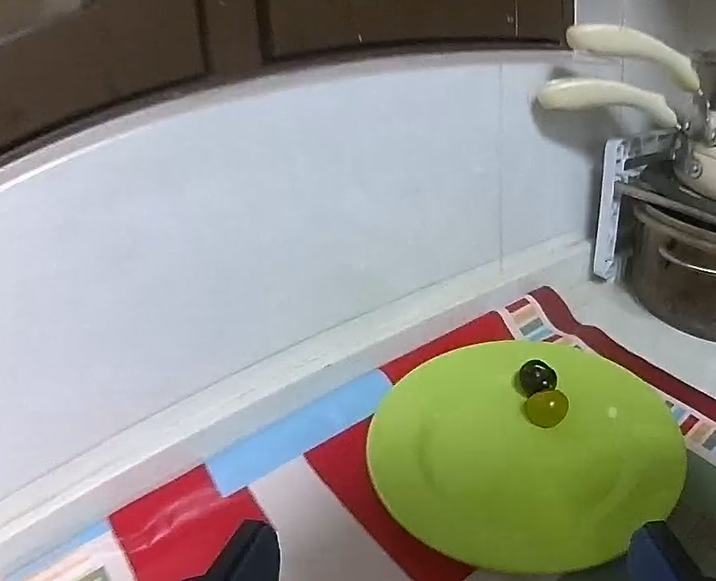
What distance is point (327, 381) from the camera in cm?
39.5

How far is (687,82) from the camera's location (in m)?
0.365

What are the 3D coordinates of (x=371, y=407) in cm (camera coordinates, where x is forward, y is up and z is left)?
(39.1, -9.0, -1.0)

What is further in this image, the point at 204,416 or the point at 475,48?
the point at 475,48

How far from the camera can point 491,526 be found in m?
0.277

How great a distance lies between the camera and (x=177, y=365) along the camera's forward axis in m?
0.342

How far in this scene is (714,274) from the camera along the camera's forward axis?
1.221 feet

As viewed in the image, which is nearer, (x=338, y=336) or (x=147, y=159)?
(x=147, y=159)

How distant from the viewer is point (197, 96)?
0.329 m

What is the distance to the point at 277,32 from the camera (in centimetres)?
36.0

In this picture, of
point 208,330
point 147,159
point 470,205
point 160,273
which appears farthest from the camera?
point 470,205

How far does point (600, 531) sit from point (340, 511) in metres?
0.168

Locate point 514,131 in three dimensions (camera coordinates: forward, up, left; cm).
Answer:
(43.0, 14.6, -13.2)

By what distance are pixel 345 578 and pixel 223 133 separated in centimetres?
28.0

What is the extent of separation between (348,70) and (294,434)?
271mm

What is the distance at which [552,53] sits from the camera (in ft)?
1.574

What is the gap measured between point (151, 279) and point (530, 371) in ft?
0.901

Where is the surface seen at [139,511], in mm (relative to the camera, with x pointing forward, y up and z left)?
(322, -148, 164)

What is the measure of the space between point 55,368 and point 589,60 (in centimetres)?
54.5

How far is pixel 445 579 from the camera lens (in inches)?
10.18

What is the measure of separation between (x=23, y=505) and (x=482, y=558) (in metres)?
0.320

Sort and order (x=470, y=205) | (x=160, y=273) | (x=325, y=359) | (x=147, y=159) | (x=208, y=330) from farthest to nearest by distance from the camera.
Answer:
1. (x=470, y=205)
2. (x=325, y=359)
3. (x=208, y=330)
4. (x=160, y=273)
5. (x=147, y=159)

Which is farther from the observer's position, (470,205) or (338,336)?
(470,205)
